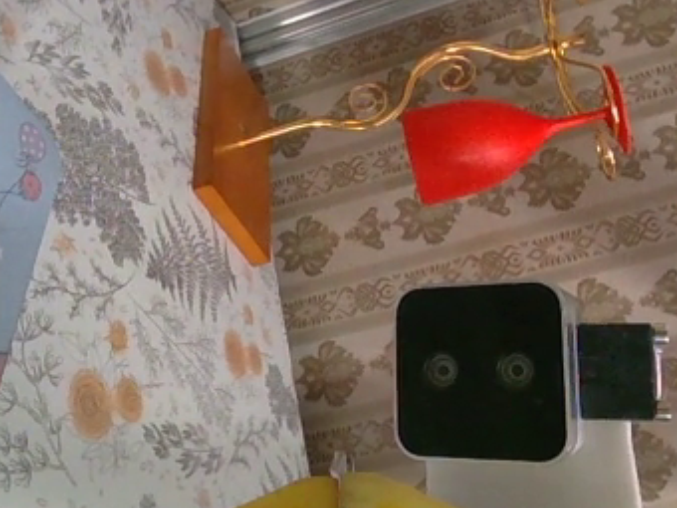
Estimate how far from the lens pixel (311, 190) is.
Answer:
0.868 metres
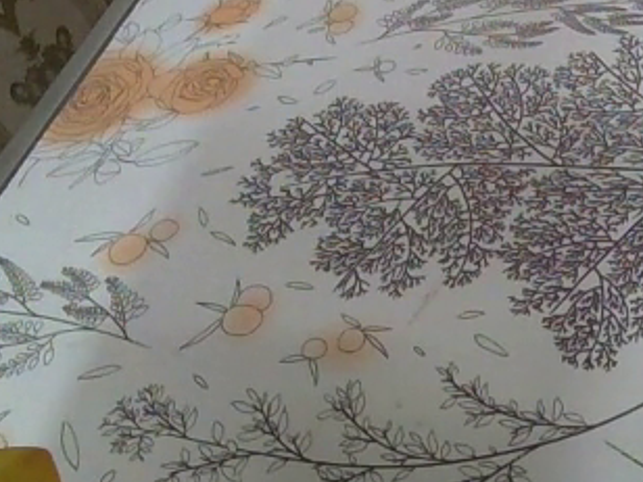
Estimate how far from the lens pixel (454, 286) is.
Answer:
0.194 metres
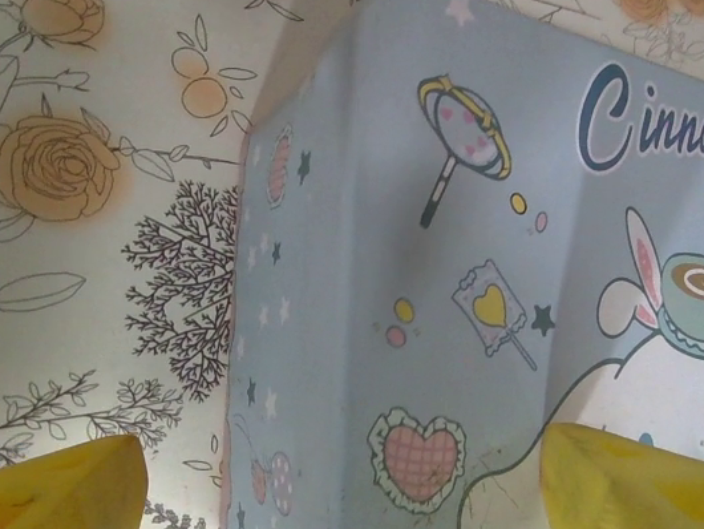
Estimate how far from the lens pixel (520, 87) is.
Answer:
0.094 metres
